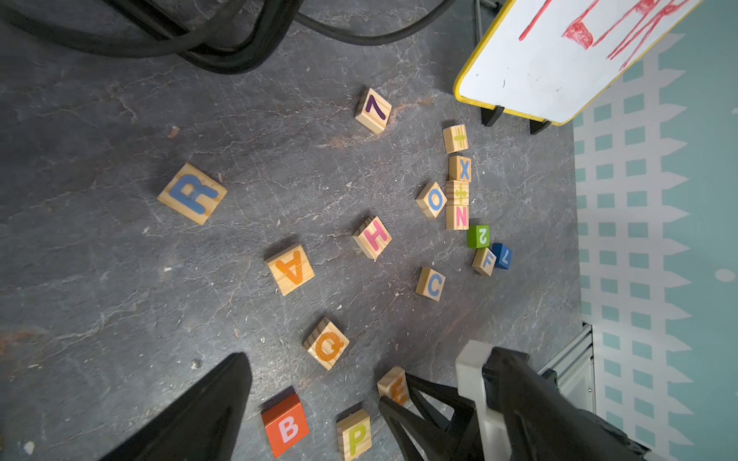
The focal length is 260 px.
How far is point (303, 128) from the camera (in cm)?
23.3
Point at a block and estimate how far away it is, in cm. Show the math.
Pixel: (193, 194)
Endpoints: (180, 212), (205, 175)
Size in pixels = sqrt((205 - 180)**2 + (212 - 175)**2) = 45 px
Real size ~ 2.9 cm
Distance = focal length * real size / size in pixels = 260 * 2.9 / 45 = 16.8 cm
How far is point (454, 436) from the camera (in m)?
0.22
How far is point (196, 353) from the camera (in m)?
0.19
